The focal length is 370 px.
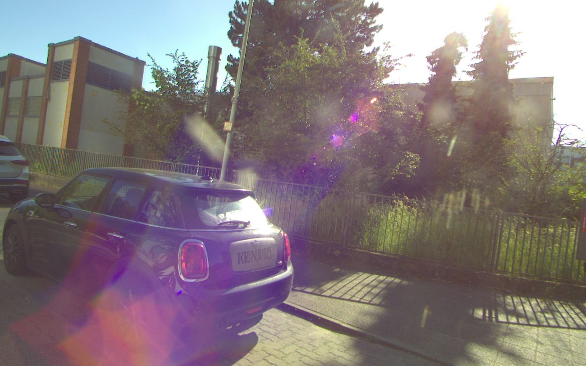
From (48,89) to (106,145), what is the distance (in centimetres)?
393

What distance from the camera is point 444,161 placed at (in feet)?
48.2

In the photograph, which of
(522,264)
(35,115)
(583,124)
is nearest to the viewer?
(522,264)

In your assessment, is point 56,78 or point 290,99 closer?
point 290,99

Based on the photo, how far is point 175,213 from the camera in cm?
313

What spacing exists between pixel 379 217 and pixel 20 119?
20.5 meters

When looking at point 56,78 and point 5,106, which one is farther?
point 5,106

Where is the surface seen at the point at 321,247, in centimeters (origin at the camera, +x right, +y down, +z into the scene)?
(54, 120, 713)

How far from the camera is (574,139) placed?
383 inches

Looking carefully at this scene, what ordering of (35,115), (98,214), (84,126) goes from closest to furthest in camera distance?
(98,214)
(84,126)
(35,115)

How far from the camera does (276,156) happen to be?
1049 cm

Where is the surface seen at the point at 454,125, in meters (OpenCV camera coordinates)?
(8.50, -2.91, 19.49)

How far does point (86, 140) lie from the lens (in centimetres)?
1726

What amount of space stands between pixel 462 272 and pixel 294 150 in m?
5.34

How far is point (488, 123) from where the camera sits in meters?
16.5

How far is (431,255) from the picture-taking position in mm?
6980

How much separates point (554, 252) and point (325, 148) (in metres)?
5.68

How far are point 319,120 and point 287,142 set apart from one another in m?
1.11

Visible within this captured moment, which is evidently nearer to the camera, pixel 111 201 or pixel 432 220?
pixel 111 201

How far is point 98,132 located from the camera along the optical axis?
58.1 ft

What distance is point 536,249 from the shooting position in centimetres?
727

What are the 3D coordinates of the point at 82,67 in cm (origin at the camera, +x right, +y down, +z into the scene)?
(-955, -503, 1670)

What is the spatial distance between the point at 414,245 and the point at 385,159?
15.2 ft
